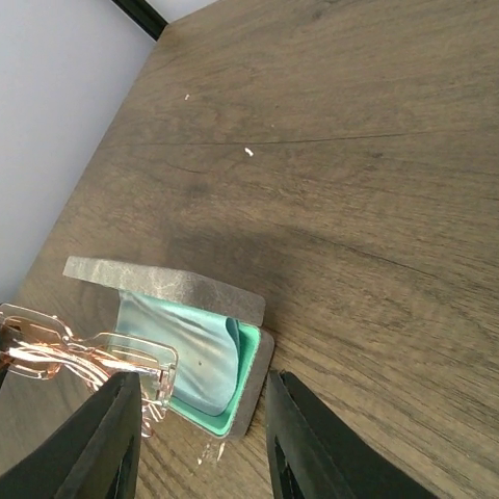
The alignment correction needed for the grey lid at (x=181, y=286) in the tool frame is 1.0 centimeters left and 2.9 centimeters down.
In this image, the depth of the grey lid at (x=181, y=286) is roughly 19.9 centimeters.
